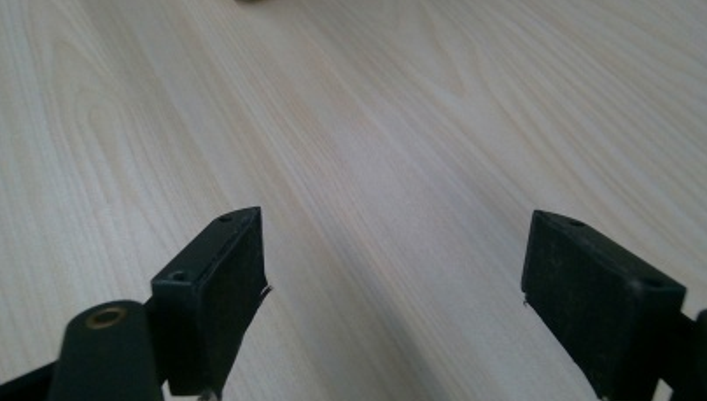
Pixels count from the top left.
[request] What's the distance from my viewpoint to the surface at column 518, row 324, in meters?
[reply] 0.159 m.
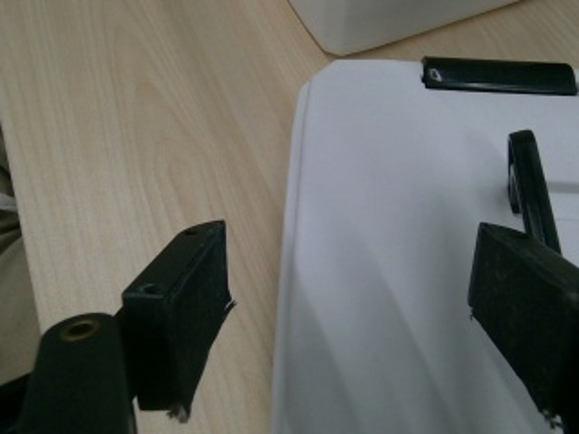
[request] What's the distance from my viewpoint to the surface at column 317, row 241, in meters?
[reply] 0.146 m.
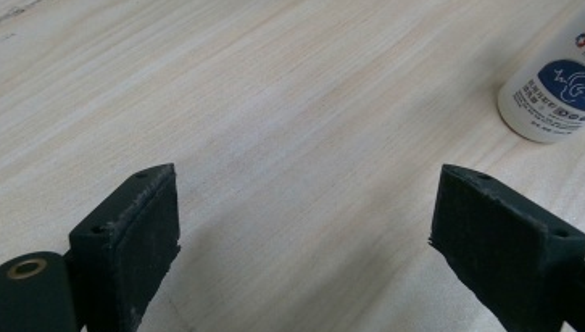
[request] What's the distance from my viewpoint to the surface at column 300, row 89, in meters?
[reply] 0.143 m.
